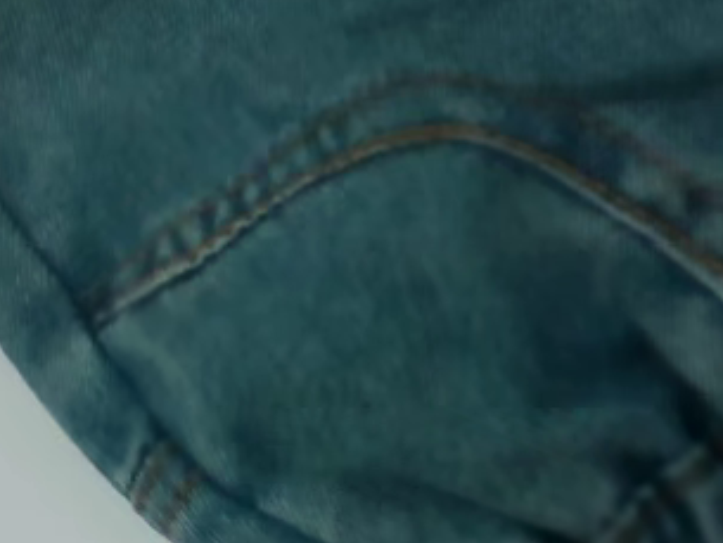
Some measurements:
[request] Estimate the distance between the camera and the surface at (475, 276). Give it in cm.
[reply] 23.0
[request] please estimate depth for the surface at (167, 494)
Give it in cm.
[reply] 23.7
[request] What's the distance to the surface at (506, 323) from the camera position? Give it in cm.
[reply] 22.8
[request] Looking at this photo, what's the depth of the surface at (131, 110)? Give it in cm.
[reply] 24.5
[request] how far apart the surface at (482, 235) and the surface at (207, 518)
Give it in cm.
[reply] 6.5
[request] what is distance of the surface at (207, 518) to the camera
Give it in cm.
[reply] 23.5
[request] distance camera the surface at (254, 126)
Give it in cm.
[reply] 24.3
